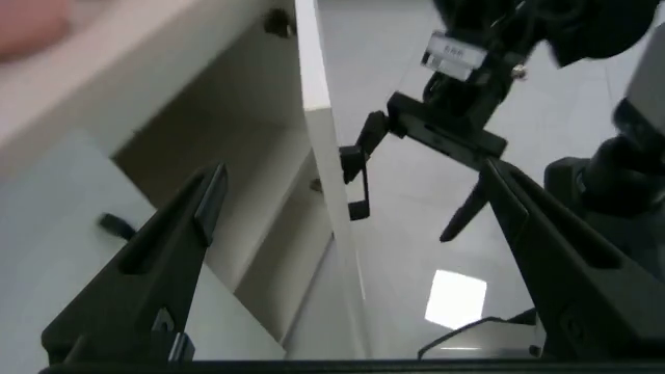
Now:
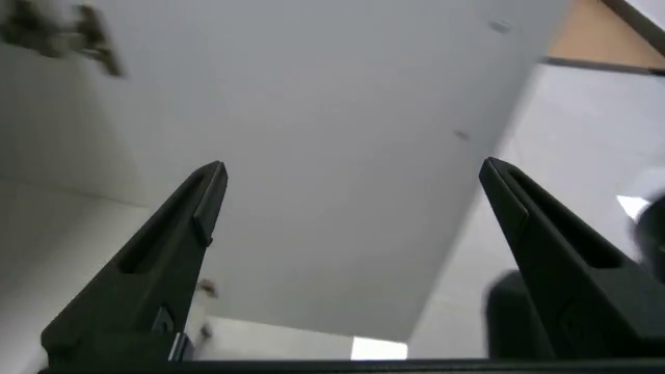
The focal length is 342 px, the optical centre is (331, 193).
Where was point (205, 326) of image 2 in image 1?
[337, 234]
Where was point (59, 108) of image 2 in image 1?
[282, 80]
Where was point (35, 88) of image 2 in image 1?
[272, 69]
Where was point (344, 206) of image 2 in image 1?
hidden
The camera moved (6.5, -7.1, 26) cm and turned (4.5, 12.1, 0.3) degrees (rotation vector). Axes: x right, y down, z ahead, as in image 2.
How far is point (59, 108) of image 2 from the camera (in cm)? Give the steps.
Match in image 1: (282, 80)
Lens distortion: small
Corrected for the turn = (282, 80) rotated by (-4.5, -12.1, -0.3) degrees = (206, 104)
Disparity in x = 206 - 59 = 147 px
Pixels from centre = 206 - 331 = -125 px
Depth = (focal length × move right - pixels from centre × move ahead) / disparity = (342 × 6.5 - (-125) × 26) / 147 = (2223 - (-3250)) / 147 = 5473 / 147 = 37.2 cm
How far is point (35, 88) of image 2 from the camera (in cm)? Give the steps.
Match in image 1: (272, 69)
Lens distortion: small
Corrected for the turn = (272, 69) rotated by (-4.5, -12.1, -0.3) degrees = (196, 93)
Disparity in x = 196 - 35 = 161 px
Pixels from centre = 196 - 331 = -135 px
Depth = (focal length × move right - pixels from centre × move ahead) / disparity = (342 × 6.5 - (-135) × 26) / 161 = (2223 - (-3510)) / 161 = 5733 / 161 = 35.6 cm
